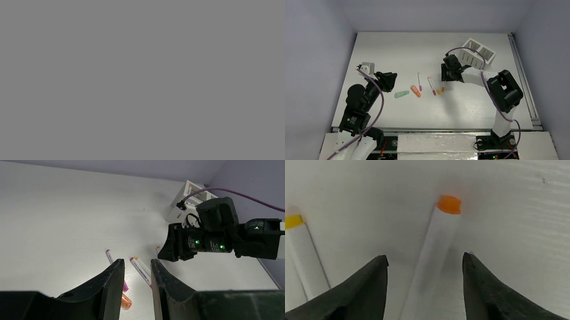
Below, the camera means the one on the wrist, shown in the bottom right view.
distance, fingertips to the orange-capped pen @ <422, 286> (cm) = 3.1
